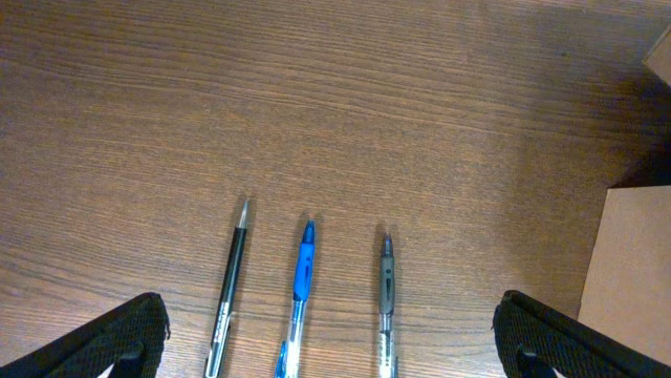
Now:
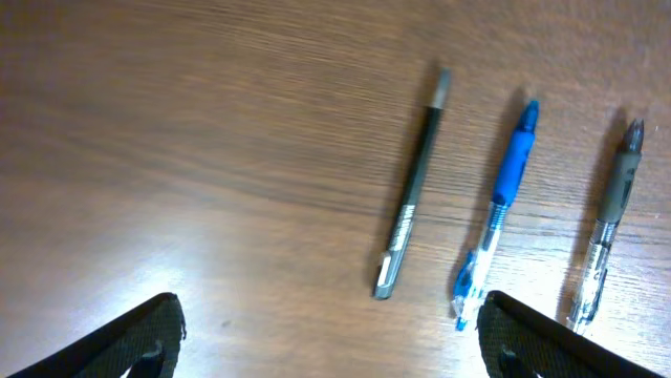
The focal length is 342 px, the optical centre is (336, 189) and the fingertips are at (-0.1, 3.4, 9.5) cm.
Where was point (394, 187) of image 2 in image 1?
[218, 289]
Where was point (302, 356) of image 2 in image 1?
out of view
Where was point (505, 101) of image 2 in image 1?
[295, 221]
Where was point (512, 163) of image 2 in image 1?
[300, 267]
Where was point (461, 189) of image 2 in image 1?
[271, 289]
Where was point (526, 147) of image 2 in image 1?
[308, 254]
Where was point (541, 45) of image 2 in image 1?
[314, 184]
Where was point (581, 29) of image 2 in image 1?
[338, 174]
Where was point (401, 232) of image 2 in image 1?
[220, 326]
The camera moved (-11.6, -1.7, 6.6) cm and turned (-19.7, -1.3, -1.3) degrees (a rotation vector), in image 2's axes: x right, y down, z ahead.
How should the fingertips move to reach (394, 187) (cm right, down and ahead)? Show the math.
Match in image 1: (218, 289)
Lens distortion: small
With the camera's turn undone = (218, 289) rotated by (19.7, 1.3, 1.3) degrees = (230, 166)
Parallax in x = 230 - 394 = -164 px
Pixels from centre = 230 - 336 = -106 px
Depth = (focal length * move right - pixels from centre * move ahead) / parallax = (342 * (-11.6) - (-106) * 6.6) / (-164) = (-3967.2 - (-699.6)) / (-164) = -3267.6 / (-164) = 19.9 cm
Right of the camera = (x - centre x) * depth / focal length = (394 - 336) * 19.9 / 342 = 3.4 cm
Down from the camera = (y - centre y) * depth / focal length = (187 - 189) * 19.9 / 342 = -0.1 cm
Offset = (right, down, depth) - fingertips = (3.4, -0.1, 19.9) - (-0.1, 3.4, 9.5) = (3.5, -3.5, 10.4) cm
Would the fingertips close on that exact spot? no
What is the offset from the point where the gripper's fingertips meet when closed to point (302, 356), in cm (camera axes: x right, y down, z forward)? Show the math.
Match in image 1: out of view, so can't triangulate
Depth ≈ 23.5 cm
Right of the camera = (x - centre x) * depth / focal length = (302 - 336) * 23.5 / 342 = -2.3 cm
Down from the camera = (y - centre y) * depth / focal length = (356 - 189) * 23.5 / 342 = 11.5 cm
Offset = (right, down, depth) - fingertips = (-2.3, 11.5, 23.5) - (-0.1, 3.4, 9.5) = (-2.2, 8.1, 14.0) cm
Would the fingertips close on that exact spot? no
